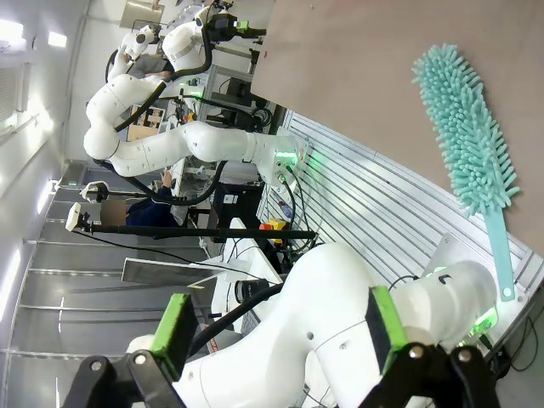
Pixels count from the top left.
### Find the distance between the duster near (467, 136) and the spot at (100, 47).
approx 7008 millimetres

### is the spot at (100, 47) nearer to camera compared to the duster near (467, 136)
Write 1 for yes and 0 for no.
0

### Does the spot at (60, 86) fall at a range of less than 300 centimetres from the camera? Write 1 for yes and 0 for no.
0

